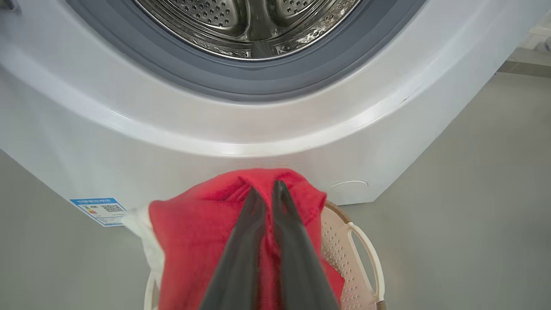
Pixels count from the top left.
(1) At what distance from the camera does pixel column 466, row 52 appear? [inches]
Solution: It's roughly 8.4 in from the lens.
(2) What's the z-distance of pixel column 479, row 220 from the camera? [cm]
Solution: Close to 49.7 cm.
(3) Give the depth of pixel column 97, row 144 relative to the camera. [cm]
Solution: About 23.0 cm.
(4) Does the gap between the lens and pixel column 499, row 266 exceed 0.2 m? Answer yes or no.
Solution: yes
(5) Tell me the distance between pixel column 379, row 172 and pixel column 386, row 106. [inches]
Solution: ~6.6 in
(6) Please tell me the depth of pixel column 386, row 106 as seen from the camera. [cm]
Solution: Maybe 26.6 cm.
